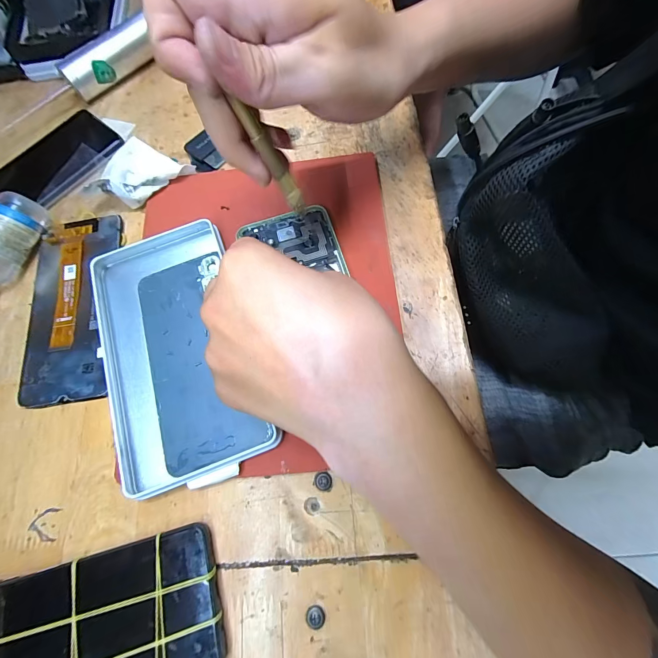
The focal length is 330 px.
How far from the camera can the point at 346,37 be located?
144 millimetres

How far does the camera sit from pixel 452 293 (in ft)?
0.806

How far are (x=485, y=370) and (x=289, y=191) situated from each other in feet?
0.850

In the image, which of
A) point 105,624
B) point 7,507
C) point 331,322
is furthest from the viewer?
point 7,507

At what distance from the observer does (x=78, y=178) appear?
30.4 centimetres

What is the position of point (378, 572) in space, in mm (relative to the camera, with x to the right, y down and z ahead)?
(29, 143, 193)

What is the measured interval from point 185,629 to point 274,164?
10.31 inches

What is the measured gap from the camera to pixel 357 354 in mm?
126

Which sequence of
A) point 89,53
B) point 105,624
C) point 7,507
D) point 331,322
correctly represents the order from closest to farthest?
point 331,322, point 105,624, point 7,507, point 89,53

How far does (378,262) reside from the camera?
0.255m

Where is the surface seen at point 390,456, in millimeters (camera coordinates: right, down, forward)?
(23, 47, 122)

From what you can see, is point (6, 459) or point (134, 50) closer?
point (6, 459)

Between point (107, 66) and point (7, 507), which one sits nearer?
point (7, 507)

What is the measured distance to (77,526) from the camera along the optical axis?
0.695 ft

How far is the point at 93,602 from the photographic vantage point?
0.188 meters

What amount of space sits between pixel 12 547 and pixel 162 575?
0.108m

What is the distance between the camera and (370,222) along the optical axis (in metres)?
0.267

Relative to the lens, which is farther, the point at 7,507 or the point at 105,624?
the point at 7,507

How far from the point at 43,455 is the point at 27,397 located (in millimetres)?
45

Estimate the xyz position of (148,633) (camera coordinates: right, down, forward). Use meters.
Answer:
(-0.100, 0.168, 0.182)

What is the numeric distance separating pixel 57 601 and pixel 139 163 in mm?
332

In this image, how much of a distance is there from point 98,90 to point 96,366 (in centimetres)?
29.4

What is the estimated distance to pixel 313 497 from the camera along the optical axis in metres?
0.209
